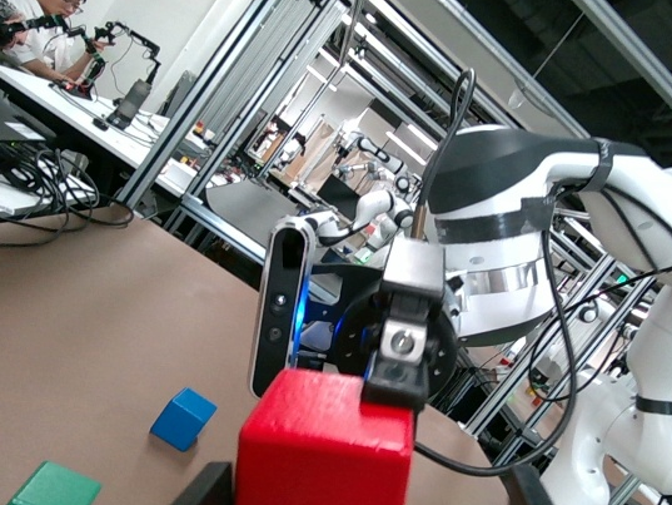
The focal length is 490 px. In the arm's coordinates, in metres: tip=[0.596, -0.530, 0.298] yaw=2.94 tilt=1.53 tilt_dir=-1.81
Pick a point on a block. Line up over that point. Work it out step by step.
Block: pixel (323, 478)
Spot straight below the gripper: (373, 476)
Error right in the picture ~ -0.017 m
Error up in the picture ~ -0.020 m
Picture right, in the arm's axes = (cos(yaw), sin(yaw)) = (cos(2.94), sin(2.94)) = (-0.980, 0.200)
Picture up, in the arm's axes = (-sin(yaw), cos(yaw)) = (-0.200, -0.980)
Move = error right * picture right + error up * picture up = -0.017 * (-0.980, 0.200) + (-0.020) * (-0.200, -0.980) = (0.021, 0.016) m
Goal = tip + move = (0.596, -0.530) + (0.021, 0.016) = (0.617, -0.514) m
Distance to move = sqrt(0.021**2 + 0.016**2) = 0.026 m
Lined up before moving (within 0.02 m)? 0.026 >= 0.02, so no
